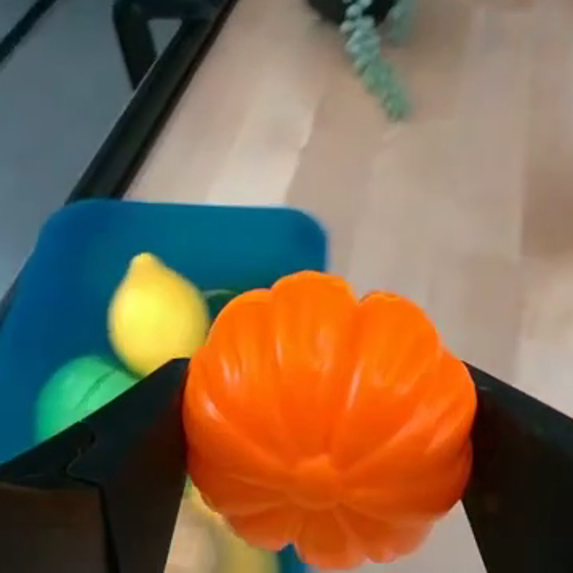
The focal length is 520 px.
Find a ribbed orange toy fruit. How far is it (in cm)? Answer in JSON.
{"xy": [328, 420], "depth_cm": 7.4}
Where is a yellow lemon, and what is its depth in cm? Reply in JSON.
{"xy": [154, 312], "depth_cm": 22.0}
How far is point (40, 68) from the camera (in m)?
1.823
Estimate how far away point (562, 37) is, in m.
0.401
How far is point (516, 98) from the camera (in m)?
0.365
